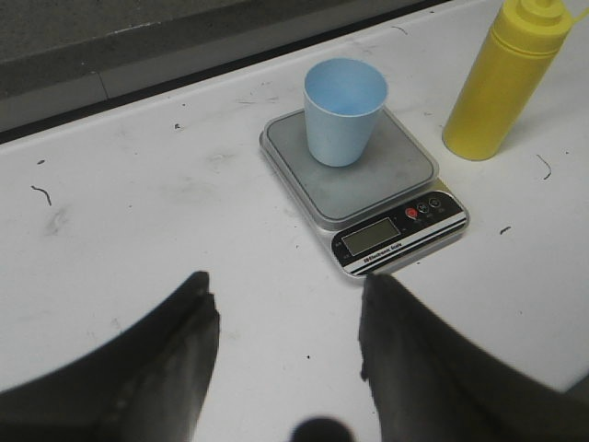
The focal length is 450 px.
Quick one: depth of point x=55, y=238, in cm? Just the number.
43.1
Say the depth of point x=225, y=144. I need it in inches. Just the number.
20.1
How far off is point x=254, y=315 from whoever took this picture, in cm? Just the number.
39.6
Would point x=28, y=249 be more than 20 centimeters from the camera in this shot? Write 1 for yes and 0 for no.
1
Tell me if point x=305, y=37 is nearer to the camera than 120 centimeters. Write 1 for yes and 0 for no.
1
